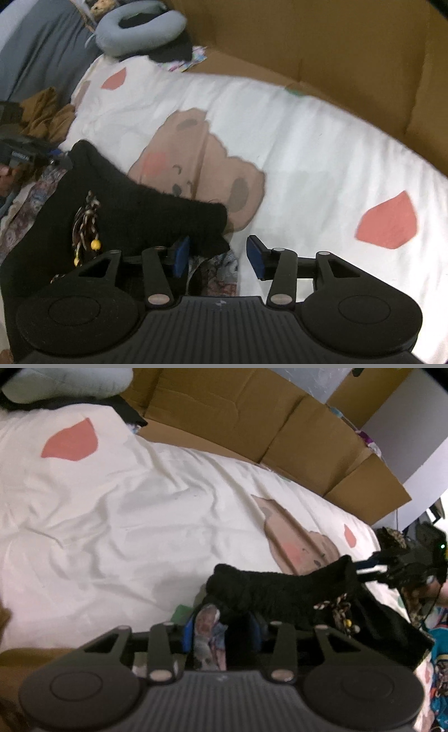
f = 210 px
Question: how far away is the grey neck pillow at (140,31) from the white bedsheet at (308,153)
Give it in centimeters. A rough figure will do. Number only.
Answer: 50

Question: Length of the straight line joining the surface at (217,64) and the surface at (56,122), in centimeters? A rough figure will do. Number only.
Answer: 43

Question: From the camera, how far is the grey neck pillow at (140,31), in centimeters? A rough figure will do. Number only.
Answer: 38

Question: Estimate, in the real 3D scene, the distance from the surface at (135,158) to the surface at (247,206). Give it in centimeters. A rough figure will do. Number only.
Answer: 17

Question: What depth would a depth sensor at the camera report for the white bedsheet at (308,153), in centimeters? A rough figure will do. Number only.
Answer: 21

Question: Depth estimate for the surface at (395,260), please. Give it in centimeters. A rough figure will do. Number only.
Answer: 13

